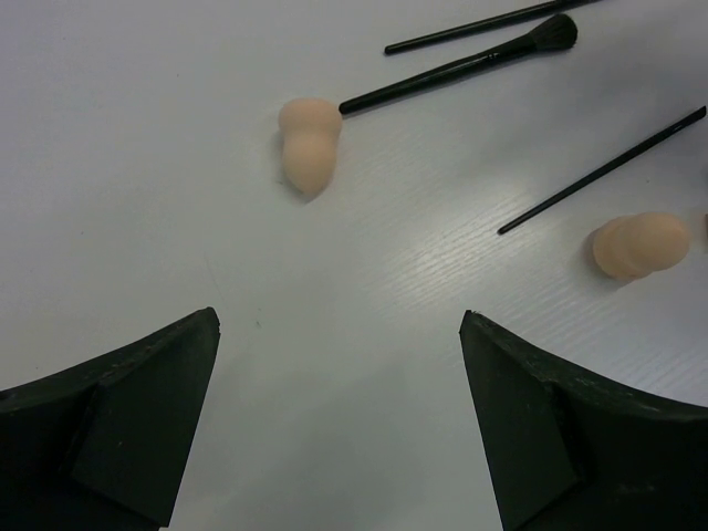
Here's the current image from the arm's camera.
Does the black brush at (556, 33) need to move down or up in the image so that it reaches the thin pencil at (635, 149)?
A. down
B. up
A.
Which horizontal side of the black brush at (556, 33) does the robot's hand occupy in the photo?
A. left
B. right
A.
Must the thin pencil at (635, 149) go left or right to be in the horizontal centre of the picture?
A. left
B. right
A.
